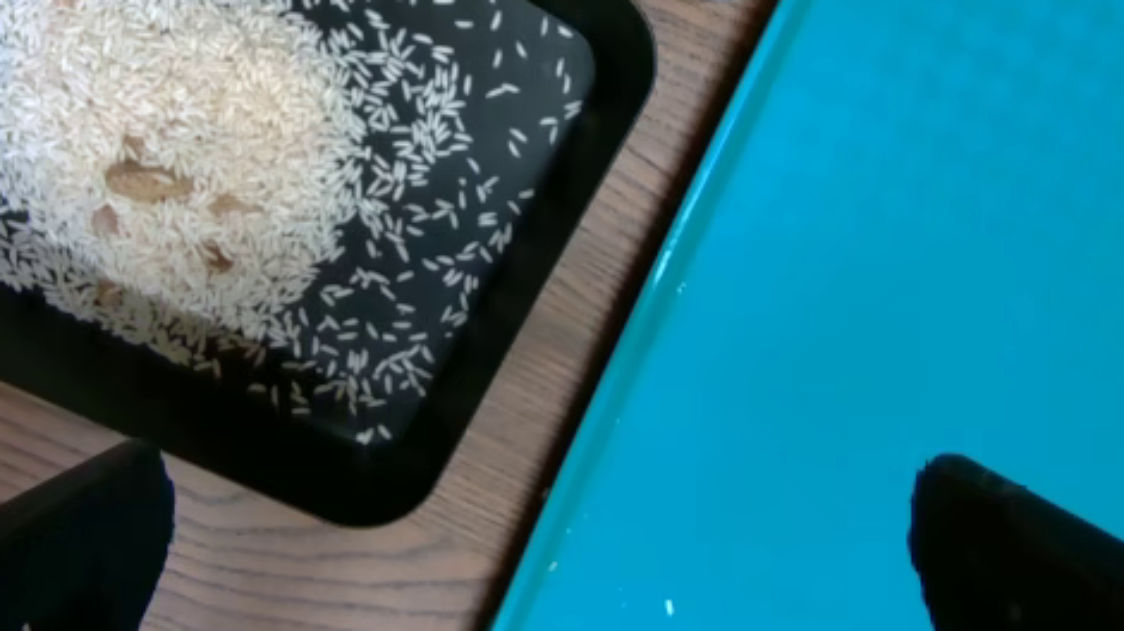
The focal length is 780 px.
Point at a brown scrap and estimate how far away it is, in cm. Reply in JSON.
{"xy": [142, 182], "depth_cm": 25.2}
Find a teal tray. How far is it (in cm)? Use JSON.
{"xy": [981, 268], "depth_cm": 30.1}
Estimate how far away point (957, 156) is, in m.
0.293
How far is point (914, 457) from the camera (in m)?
0.307
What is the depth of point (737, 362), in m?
0.292
